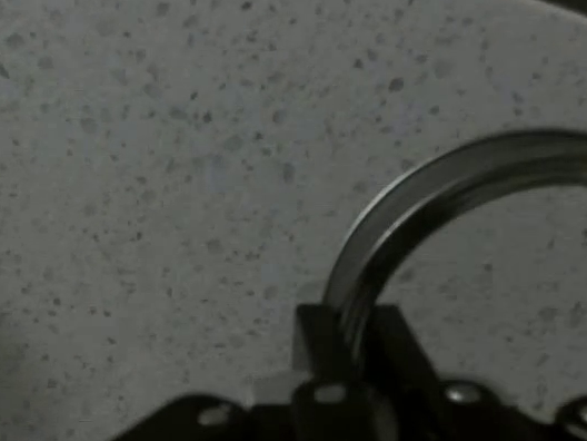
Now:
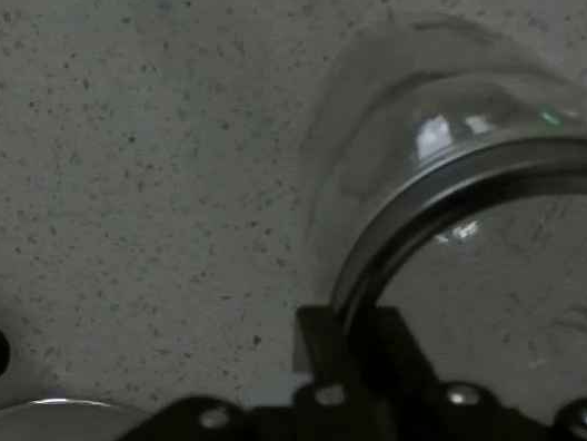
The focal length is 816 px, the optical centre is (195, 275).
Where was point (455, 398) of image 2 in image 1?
on the gripper
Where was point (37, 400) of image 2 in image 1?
out of view
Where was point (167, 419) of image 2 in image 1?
on the gripper
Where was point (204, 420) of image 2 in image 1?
on the gripper
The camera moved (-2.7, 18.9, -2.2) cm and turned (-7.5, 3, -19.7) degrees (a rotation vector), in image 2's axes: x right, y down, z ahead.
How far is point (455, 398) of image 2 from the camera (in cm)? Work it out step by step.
Same point in image 1: it moves with the camera, so can't triangulate
Depth by eye ~ 12.7 cm
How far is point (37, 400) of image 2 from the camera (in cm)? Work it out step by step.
Same point in image 1: out of view, so can't triangulate
Depth by eye ~ 38.3 cm
